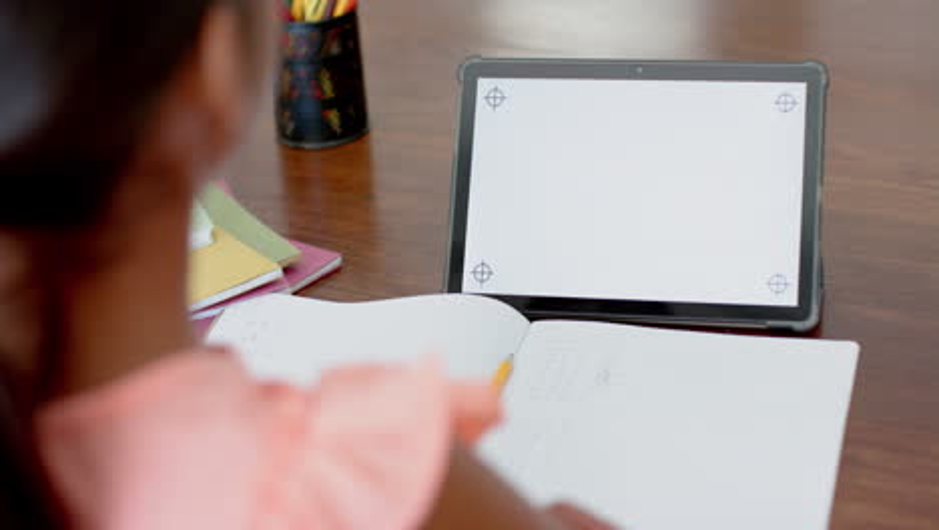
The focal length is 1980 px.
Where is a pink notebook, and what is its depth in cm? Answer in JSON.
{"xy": [289, 280], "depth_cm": 138.2}
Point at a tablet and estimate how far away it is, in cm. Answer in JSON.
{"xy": [643, 191], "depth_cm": 132.3}
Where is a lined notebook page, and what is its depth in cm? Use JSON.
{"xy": [370, 336], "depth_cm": 130.2}
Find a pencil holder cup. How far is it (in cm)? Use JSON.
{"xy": [322, 85], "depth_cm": 151.9}
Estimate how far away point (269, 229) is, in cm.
143.5
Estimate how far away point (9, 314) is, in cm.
86.2
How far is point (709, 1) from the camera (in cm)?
173.4
